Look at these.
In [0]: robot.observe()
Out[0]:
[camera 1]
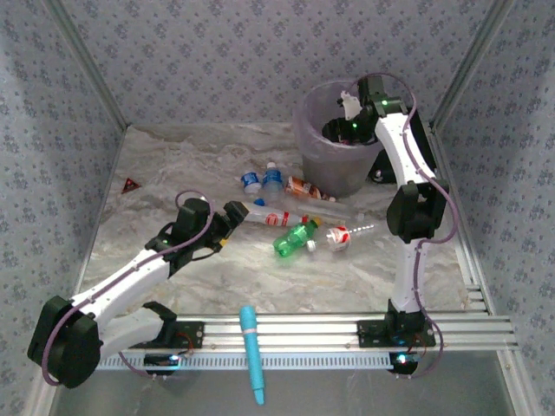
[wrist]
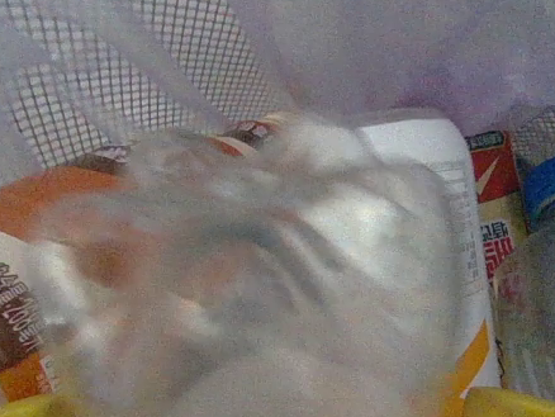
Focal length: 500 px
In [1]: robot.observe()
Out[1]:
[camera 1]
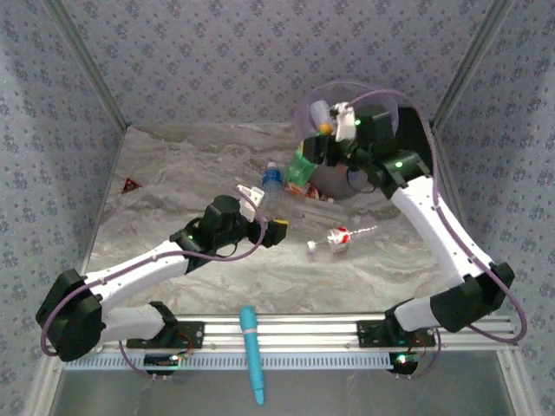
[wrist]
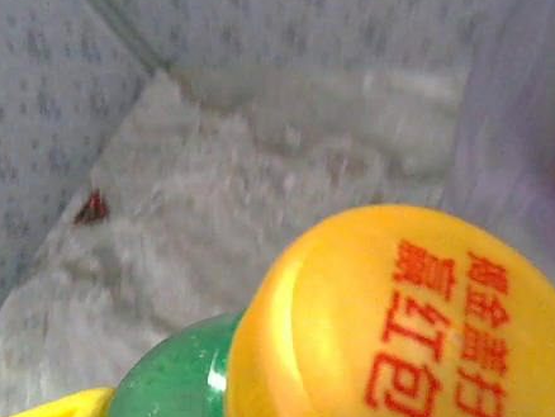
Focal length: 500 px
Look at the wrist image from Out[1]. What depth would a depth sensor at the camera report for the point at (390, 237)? ~6.3 cm.
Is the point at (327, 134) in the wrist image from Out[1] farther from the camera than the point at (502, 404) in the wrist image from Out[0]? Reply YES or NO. YES.
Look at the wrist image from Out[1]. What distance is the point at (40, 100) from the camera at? ~73.8 cm.
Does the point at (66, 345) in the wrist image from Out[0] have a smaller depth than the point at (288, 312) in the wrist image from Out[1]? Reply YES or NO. NO.
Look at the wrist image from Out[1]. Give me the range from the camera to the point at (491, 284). ~6.1 cm.
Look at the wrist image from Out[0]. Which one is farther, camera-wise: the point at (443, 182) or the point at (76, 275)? The point at (443, 182).
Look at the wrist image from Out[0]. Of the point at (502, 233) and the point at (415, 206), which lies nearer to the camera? The point at (415, 206).
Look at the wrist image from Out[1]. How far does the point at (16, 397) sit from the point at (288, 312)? ~66.4 cm.
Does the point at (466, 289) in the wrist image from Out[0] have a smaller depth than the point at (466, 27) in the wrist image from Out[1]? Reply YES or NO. YES.
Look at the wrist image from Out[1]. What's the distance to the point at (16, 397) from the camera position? ~58.9 cm.
